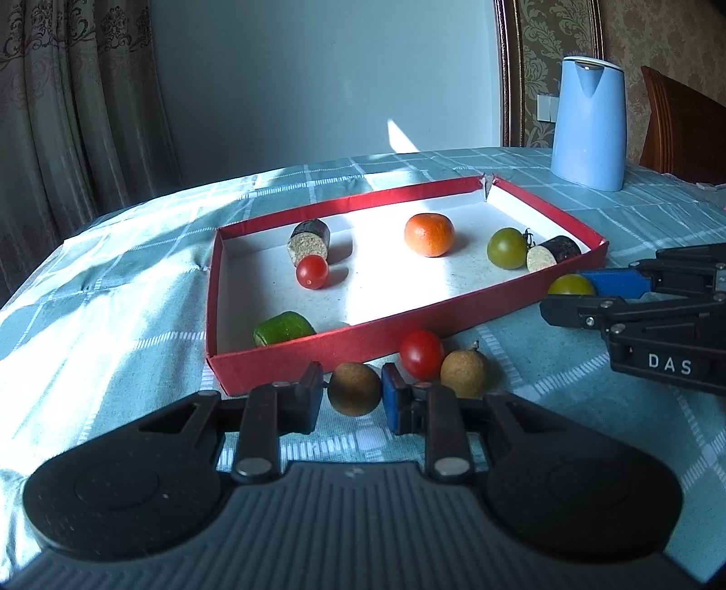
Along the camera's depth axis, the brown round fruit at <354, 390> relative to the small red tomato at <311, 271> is closer.
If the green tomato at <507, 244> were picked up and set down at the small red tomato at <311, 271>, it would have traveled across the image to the left.
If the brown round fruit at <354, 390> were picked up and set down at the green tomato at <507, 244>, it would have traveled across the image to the right.
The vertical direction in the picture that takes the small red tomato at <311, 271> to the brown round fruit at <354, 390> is down.
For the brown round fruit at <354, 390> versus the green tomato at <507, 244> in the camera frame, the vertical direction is down.
